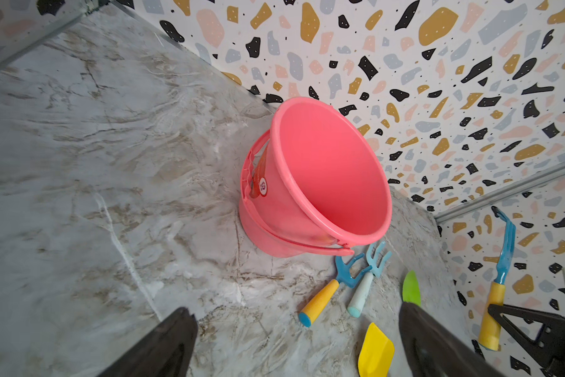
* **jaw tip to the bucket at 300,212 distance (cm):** 14
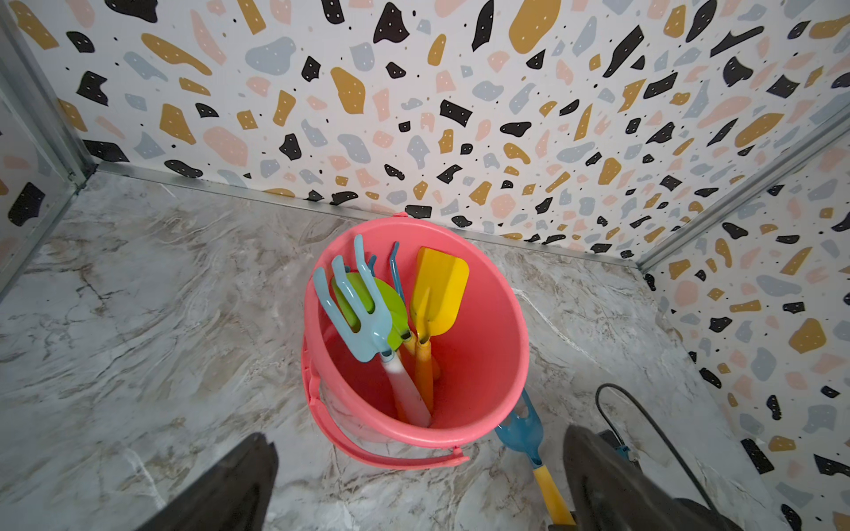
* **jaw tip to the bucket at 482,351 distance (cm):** 25
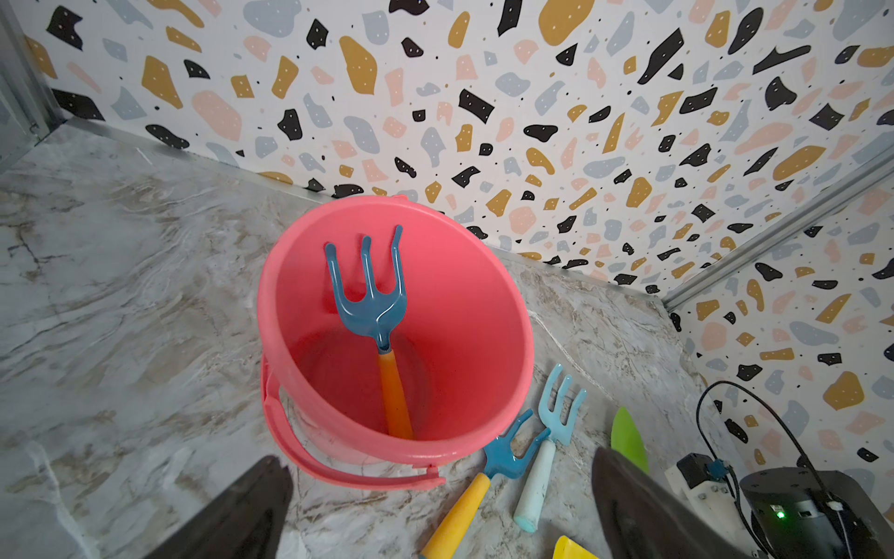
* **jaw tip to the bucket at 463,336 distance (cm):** 24
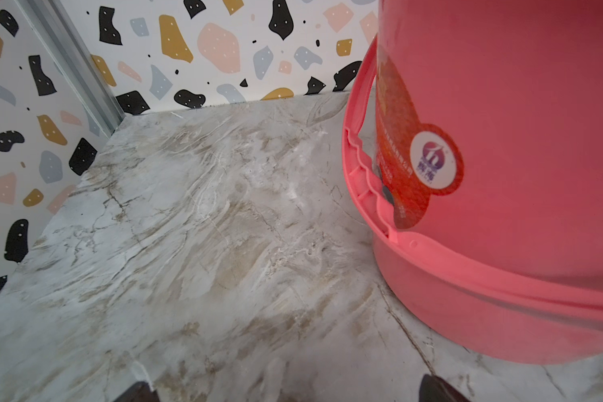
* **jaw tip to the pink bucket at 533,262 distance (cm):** 9
